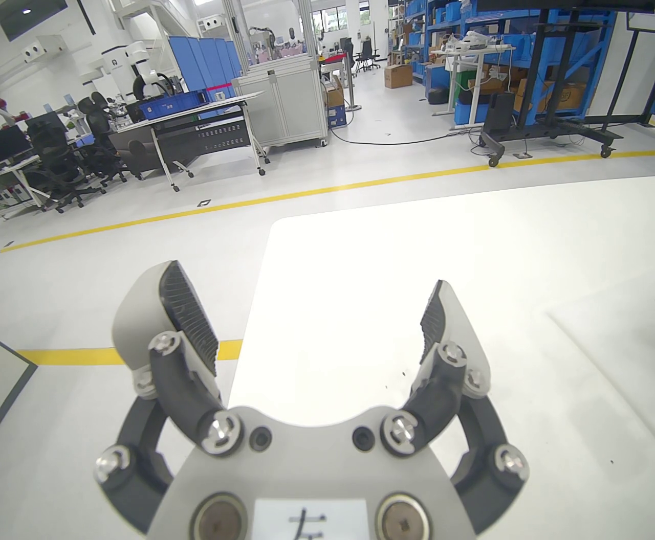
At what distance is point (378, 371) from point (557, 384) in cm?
18.7

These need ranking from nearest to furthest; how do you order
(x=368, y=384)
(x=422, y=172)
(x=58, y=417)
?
1. (x=368, y=384)
2. (x=58, y=417)
3. (x=422, y=172)

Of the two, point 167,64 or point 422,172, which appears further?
point 167,64

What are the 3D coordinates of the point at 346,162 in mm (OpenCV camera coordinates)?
(289, -1147, 2566)

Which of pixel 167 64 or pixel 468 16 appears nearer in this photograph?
pixel 468 16

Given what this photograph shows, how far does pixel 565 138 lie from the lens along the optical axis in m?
2.156

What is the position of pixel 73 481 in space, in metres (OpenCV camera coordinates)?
(-1.008, 0.868, 0.878)

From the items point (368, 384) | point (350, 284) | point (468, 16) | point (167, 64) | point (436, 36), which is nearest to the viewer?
point (368, 384)

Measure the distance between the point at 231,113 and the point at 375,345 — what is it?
3.031 meters

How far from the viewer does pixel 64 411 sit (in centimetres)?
109.7

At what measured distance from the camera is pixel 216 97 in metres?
2.659

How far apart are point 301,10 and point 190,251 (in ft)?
8.654

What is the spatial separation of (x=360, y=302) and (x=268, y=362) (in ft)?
0.499

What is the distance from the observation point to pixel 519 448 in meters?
0.212

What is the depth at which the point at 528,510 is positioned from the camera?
7.08 inches

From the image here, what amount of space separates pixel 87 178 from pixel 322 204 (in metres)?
4.321

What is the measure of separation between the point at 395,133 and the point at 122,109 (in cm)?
378.8

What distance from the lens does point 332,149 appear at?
289.2cm

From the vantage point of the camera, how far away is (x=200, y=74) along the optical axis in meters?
5.417

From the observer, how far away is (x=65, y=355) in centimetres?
134.6

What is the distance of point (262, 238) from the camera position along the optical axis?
1.842 m

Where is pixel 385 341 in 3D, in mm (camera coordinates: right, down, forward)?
(85, 89, 310)
